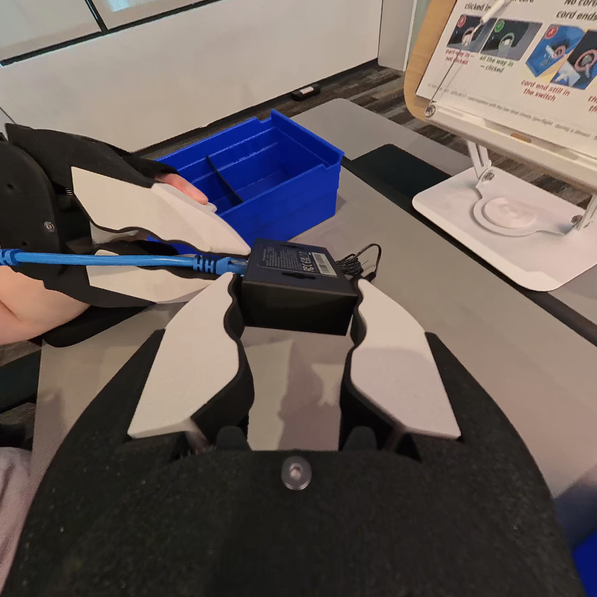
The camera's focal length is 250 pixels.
Q: What depth would a depth sensor at the camera report for the spot at (x=327, y=372)?
A: ~28.2 centimeters.
Q: I need the depth offset of the white stand at (x=516, y=226) relative to the grey table at (x=452, y=323), please.
A: ~4.9 centimeters.
Q: distance from camera to the spot at (x=13, y=492)?
A: ~30.3 centimeters.
